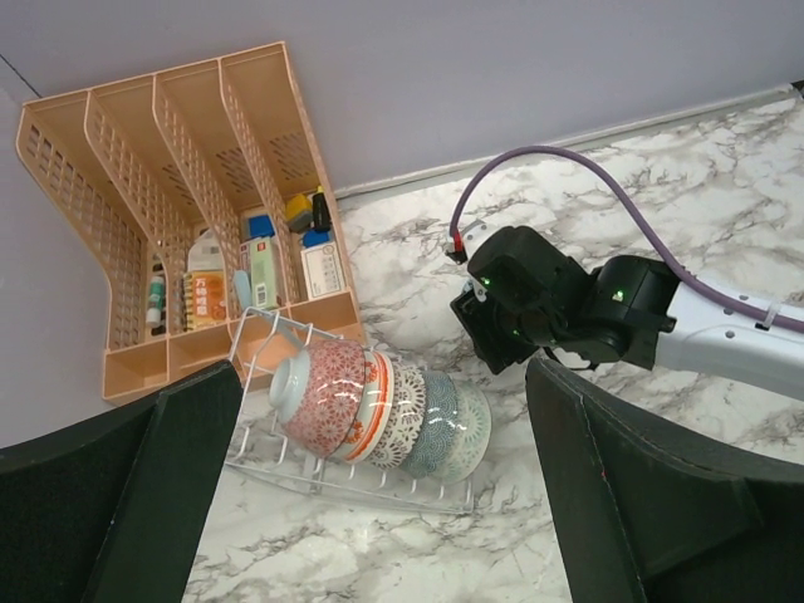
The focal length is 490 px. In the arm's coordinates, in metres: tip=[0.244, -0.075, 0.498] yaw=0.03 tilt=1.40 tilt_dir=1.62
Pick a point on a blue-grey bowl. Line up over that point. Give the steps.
Blue-grey bowl: at (431, 449)
Where the gripper would land: (441, 534)
Offset right in the image ≈ -0.001 m
Offset up in the image ≈ 0.063 m
Image right, in the arm's axes = (cos(yaw), sin(yaw)) = (cos(0.03), sin(0.03)) = (1.000, 0.030)
Image up, in the arm's axes = (-sin(yaw), cos(yaw)) = (-0.030, 1.000)
Move = offset right · image right + offset up · image up = -0.001 · (1.000, 0.030) + 0.063 · (-0.030, 1.000) = (-0.003, 0.063) m
Goal = tip + move = (0.244, -0.075) + (-0.003, 0.063) = (0.241, -0.012) m
Length of the move = √((-0.003)² + 0.063²) = 0.063 m
Lined up before moving (within 0.02 m)? 0.063 ≥ 0.02, so no
